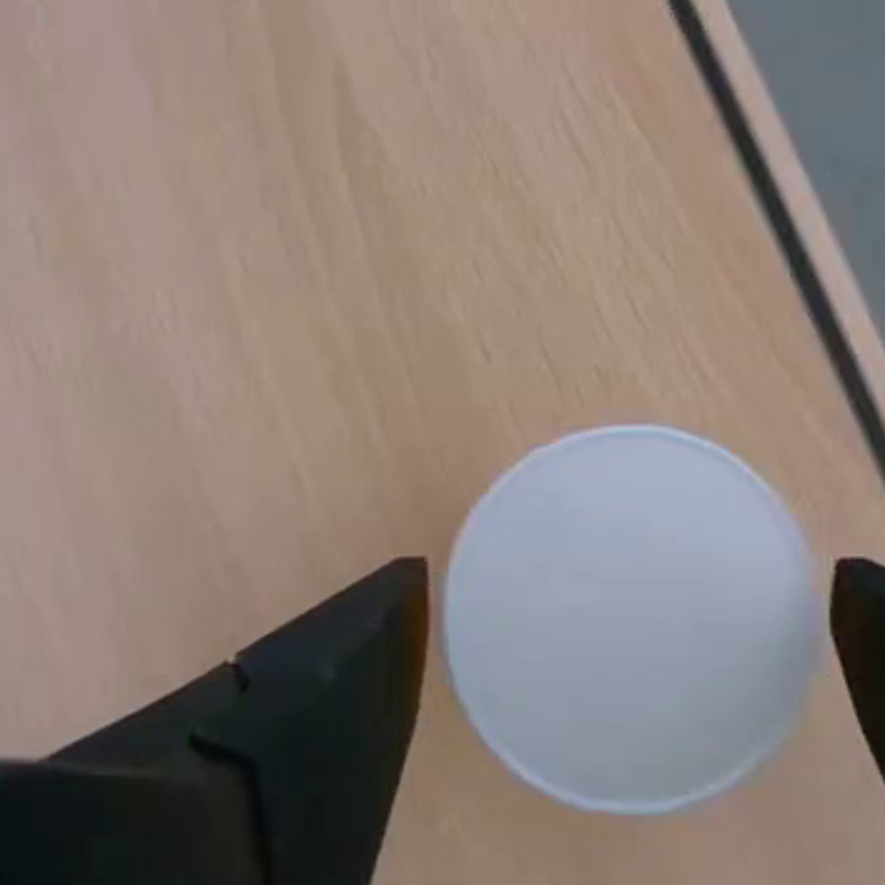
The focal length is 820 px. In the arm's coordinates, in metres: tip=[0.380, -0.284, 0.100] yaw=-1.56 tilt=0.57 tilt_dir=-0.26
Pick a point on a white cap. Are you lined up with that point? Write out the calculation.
White cap: pixel (633, 605)
Spot straight below the gripper: (643, 590)
Error right in the picture ≈ -0.005 m
Error up in the picture ≈ -0.003 m
Picture right, in the arm's axes = (cos(yaw), sin(yaw)) = (cos(-1.56), sin(-1.56)) = (0.011, -1.000)
Picture up, in the arm's axes = (-sin(yaw), cos(yaw)) = (1.000, 0.011)
Move = error right * picture right + error up * picture up = -0.005 * (0.011, -1.000) + (-0.003) * (1.000, 0.011) = (-0.003, 0.005) m
Goal = tip + move = (0.380, -0.284) + (-0.003, 0.005) = (0.377, -0.279) m
Length of the move = sqrt((-0.003)^2 + 0.005^2) = 0.006 m
Lined up (within 0.02 m)? 0.006 < 0.02, so yes
